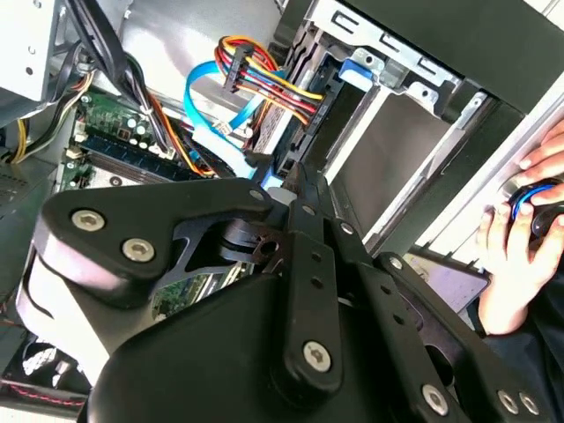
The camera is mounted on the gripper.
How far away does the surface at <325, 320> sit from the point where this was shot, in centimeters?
Roughly 7.3 cm.

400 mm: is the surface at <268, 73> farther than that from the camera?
no

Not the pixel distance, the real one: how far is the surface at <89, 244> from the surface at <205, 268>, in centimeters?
4.6 cm

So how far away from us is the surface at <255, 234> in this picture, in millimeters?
The surface at <255, 234> sits about 112 mm away.

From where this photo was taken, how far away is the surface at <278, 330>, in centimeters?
Somewhere near 6.9 cm.

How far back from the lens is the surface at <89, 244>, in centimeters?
Its depth is about 6.6 cm.

